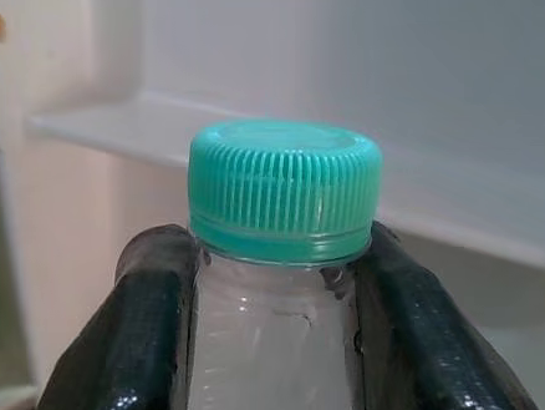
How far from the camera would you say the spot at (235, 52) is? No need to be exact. 28 cm.
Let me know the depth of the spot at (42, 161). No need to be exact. 31 cm.
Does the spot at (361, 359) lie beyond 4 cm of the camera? Yes.
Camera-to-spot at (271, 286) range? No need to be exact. 8 cm.
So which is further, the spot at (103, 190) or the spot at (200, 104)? The spot at (103, 190).
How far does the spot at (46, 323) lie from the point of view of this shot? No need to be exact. 37 cm.
